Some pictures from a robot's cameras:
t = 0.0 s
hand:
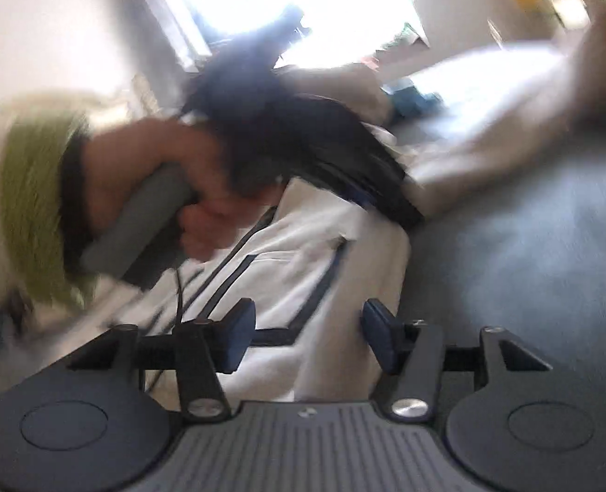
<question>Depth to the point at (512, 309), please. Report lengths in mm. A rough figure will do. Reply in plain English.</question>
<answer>Looks like 156 mm.</answer>
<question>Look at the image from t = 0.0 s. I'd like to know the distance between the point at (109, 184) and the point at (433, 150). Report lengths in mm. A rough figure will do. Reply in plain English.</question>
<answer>That's roughly 299 mm.</answer>
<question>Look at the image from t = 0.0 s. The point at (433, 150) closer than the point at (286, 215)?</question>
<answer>Yes</answer>
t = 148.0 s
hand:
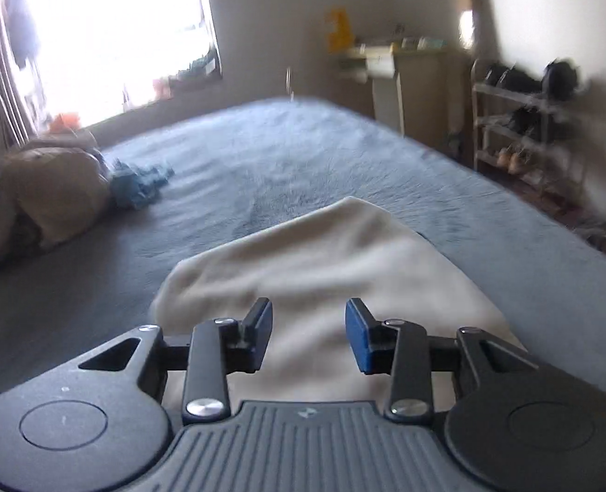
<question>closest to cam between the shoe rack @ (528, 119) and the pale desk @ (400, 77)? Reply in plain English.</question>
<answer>Looks like the shoe rack.</answer>
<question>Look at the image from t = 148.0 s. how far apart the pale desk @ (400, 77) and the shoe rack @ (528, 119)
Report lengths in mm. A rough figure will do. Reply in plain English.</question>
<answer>Roughly 664 mm in a straight line.</answer>
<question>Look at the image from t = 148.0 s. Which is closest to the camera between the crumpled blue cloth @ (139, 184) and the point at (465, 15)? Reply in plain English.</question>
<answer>It looks like the crumpled blue cloth @ (139, 184) is nearer.</answer>
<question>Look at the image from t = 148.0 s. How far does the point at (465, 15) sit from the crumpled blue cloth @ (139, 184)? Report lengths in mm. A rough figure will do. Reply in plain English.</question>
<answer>That's roughly 1635 mm.</answer>
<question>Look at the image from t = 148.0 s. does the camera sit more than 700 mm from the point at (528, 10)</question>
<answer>Yes</answer>
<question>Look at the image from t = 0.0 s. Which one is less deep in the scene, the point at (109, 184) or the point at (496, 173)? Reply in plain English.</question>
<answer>The point at (109, 184).</answer>
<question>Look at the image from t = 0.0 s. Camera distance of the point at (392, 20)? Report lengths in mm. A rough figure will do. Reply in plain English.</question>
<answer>It's about 2192 mm away.</answer>
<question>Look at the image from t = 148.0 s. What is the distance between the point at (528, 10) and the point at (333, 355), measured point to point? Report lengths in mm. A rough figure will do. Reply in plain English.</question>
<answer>The distance is about 1598 mm.</answer>
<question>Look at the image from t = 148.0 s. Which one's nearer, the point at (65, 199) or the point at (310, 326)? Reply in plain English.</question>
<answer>Should be the point at (310, 326).</answer>
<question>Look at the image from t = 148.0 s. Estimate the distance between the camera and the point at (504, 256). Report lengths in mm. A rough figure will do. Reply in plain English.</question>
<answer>That's 360 mm.</answer>
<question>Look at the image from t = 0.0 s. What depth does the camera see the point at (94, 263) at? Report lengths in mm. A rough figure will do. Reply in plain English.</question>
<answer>Its depth is about 148 mm.</answer>
